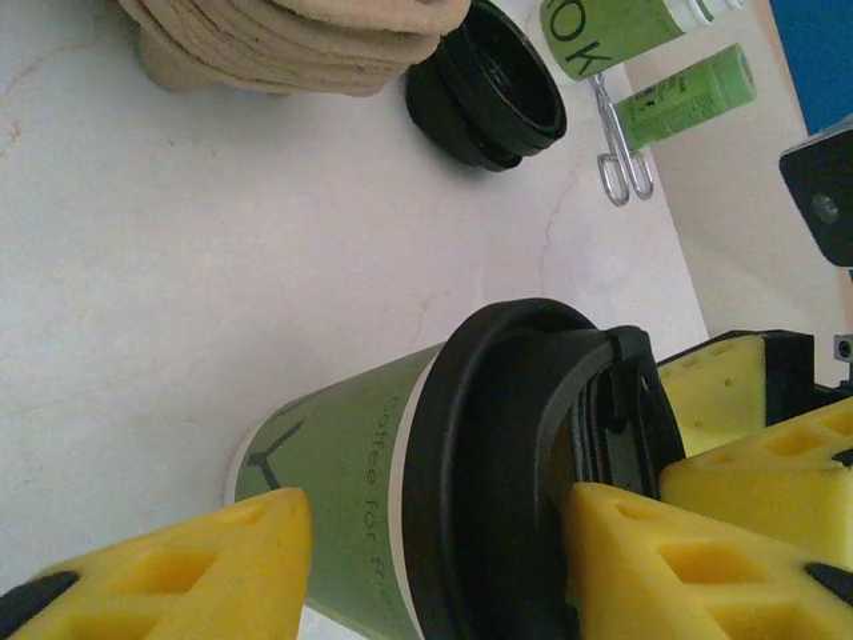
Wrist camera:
in-plane offset from the tool axis to the black lid at (525, 374): right by 1.6 centimeters, up by 2.3 centimeters
jaw tips to the black lid at (525, 374) forward along the gripper's pointing direction: 1.0 centimeters
